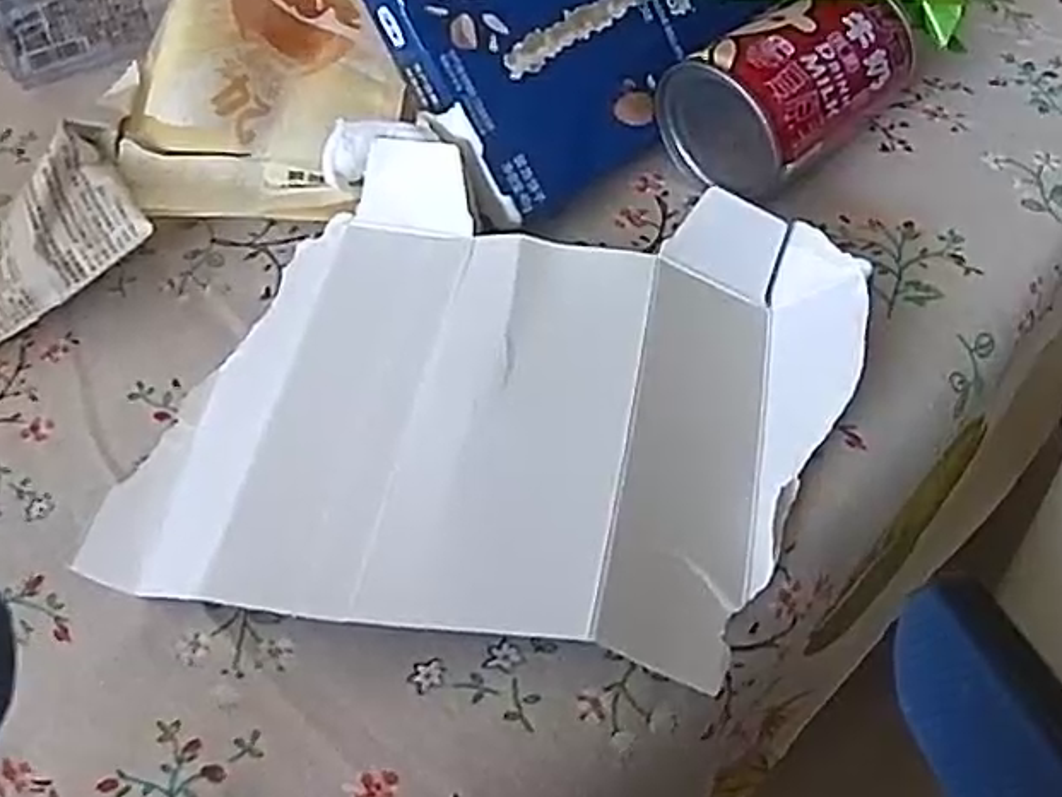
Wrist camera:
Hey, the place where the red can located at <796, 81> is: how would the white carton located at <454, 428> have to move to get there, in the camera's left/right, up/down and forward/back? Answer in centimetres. 10.5 to the right; 9.9 up; 4.2 forward
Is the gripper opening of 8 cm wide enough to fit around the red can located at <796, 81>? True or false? True
